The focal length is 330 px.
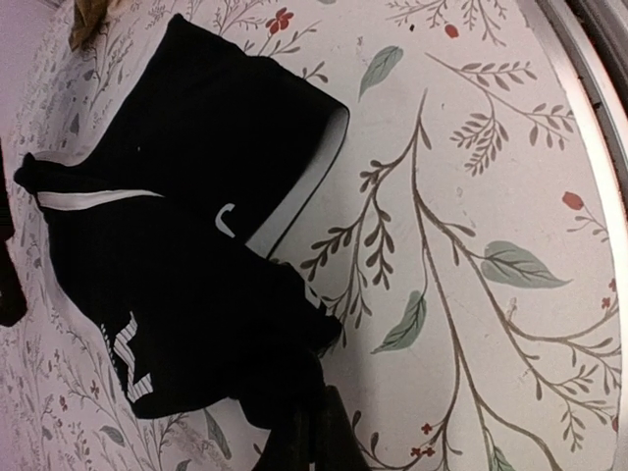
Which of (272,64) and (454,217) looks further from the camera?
(272,64)

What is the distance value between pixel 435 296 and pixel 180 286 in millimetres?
93

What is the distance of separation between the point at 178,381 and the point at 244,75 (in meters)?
0.135

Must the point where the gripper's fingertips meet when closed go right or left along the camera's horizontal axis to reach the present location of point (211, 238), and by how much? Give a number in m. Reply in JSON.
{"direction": "left", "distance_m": 0.039}

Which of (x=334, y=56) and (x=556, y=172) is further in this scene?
(x=334, y=56)

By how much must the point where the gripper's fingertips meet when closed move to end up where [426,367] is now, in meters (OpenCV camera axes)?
(0.041, -0.003, 0.015)

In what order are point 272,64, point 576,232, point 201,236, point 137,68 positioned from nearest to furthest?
point 576,232 → point 201,236 → point 272,64 → point 137,68

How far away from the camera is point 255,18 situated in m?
0.171

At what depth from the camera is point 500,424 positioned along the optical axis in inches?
3.67

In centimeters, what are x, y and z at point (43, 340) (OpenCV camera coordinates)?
(-26.2, 10.8, 24.2)

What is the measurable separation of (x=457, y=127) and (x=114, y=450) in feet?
0.955

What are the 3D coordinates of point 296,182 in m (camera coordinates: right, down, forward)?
(-0.006, -0.021, 0.142)

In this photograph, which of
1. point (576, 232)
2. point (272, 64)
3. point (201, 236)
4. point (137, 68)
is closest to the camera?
point (576, 232)

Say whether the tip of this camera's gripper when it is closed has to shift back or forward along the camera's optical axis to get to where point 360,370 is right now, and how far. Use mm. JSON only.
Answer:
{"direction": "forward", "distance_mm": 26}

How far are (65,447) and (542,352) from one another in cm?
38.3

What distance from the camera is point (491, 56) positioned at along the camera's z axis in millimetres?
112

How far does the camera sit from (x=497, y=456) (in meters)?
0.091

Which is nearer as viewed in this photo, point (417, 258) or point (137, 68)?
point (417, 258)

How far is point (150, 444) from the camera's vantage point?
0.163 metres

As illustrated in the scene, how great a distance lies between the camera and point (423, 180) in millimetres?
119

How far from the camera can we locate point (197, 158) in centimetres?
15.3

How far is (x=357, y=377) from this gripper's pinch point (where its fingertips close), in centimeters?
3.1

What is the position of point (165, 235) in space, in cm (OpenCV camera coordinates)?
(-5.8, 0.2, 12.6)

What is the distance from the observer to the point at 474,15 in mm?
117

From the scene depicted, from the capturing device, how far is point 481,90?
11.3cm

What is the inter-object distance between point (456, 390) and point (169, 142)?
0.570 ft

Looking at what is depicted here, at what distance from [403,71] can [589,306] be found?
118mm
